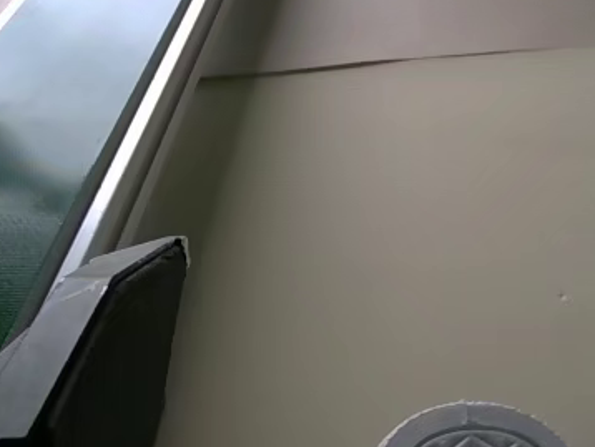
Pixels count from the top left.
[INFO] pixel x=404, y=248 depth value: 253 mm.
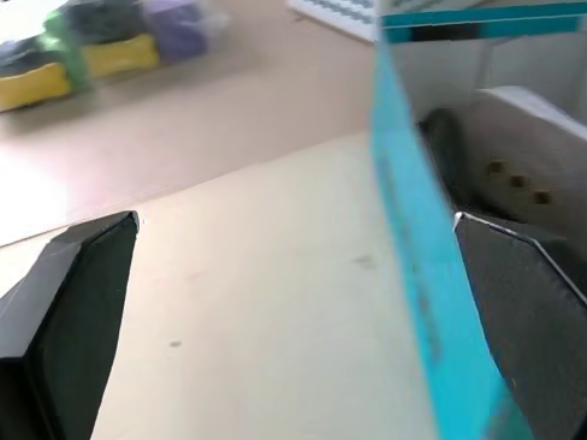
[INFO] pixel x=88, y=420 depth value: 73 mm.
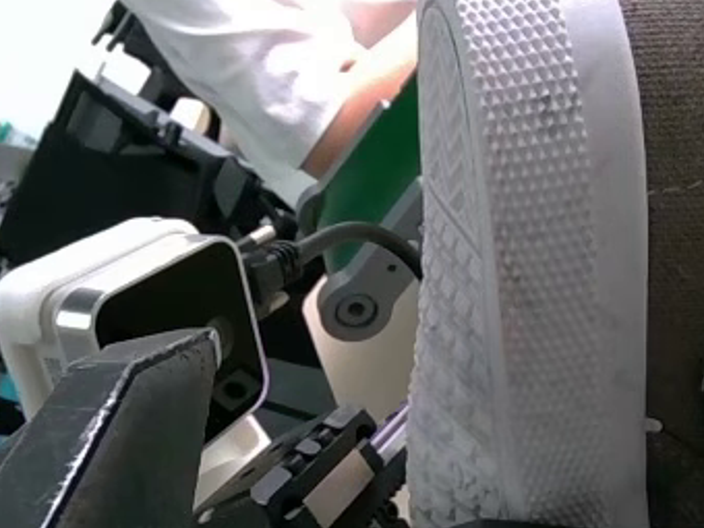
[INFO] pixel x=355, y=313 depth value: 421 mm.
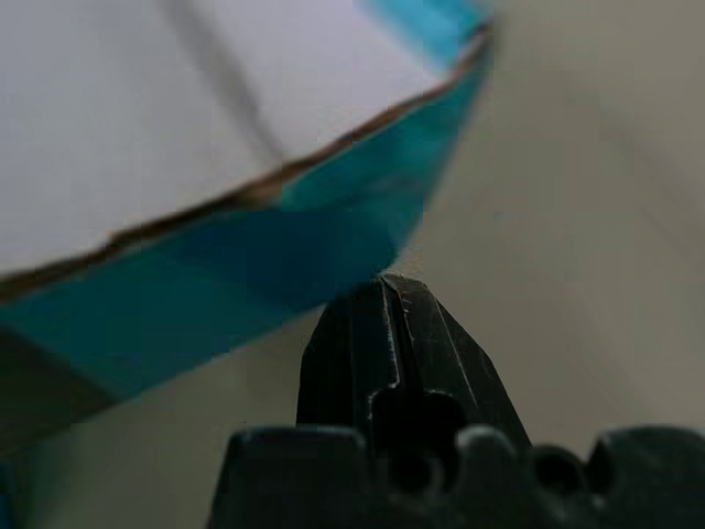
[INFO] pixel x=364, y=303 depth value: 76 mm.
